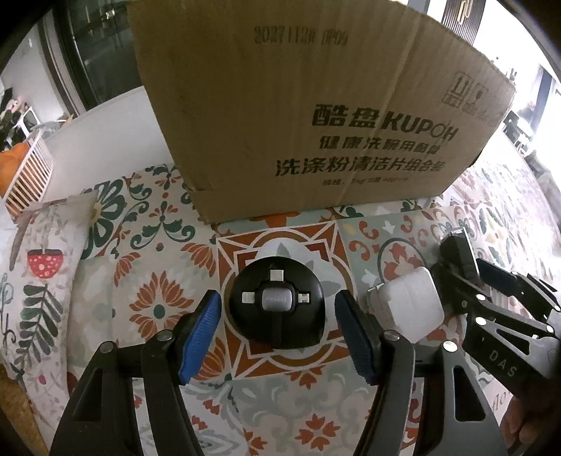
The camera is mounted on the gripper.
the point at (274, 243) camera distance (inches): 6.1
the point at (128, 109) z-depth (inches): 10.0
the point at (430, 259) distance from lens (inches): 6.0
extra camera distance the point at (100, 192) compared to the point at (329, 290) (inches): 1.3
distance from camera to the point at (218, 72) (inches): 2.3
